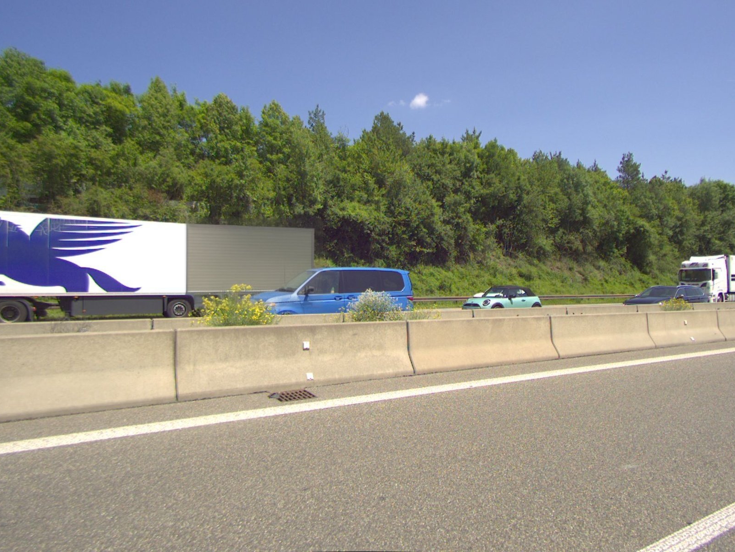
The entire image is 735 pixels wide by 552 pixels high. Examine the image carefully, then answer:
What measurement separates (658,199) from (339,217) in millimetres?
55448

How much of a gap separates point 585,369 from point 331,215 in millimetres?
31691

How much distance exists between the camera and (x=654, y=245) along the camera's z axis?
62649 mm

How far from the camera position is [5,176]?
2989cm

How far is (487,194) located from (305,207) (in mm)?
21612

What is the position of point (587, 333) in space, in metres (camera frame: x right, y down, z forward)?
(4.72, 1.19, 9.69)

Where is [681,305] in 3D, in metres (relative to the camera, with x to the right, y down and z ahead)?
(9.49, 0.87, 13.70)

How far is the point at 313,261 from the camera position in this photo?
22.4 meters

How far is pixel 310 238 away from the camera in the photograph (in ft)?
73.4

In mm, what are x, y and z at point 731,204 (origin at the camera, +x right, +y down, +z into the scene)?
(59888, -11250, 74697)

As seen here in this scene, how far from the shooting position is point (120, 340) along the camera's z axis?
528 centimetres

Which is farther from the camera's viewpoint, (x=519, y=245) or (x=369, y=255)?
(x=519, y=245)

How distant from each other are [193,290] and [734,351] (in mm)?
18254

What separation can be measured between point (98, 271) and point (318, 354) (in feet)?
49.0

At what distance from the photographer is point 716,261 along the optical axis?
3686 cm

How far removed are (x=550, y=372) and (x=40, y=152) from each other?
33582mm

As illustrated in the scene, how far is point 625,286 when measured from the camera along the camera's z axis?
50.7 metres

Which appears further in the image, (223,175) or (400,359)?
(223,175)

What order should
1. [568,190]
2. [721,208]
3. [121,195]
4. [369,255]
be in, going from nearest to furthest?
[121,195], [369,255], [568,190], [721,208]

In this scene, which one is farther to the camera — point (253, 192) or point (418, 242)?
point (418, 242)

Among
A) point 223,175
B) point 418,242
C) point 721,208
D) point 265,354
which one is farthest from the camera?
point 721,208

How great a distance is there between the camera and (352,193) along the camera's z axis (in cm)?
3951

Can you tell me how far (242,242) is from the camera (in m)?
20.6
